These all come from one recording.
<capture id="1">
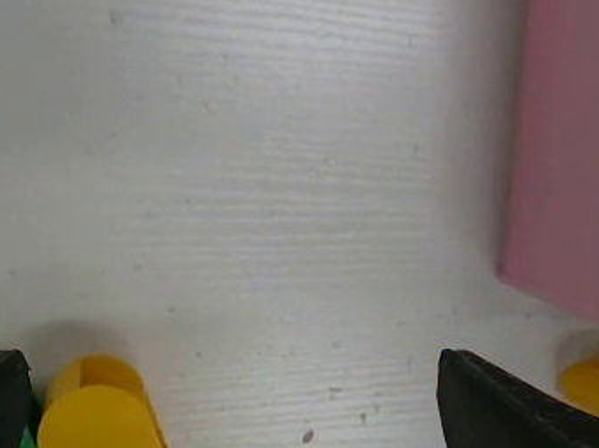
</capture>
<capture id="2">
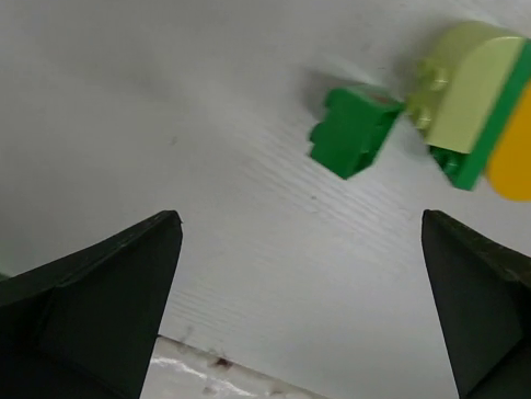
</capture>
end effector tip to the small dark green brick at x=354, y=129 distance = 1.6 inches
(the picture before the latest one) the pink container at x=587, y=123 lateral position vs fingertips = right: 4.6 inches
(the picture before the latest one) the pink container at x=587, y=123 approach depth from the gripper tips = 4.1 inches
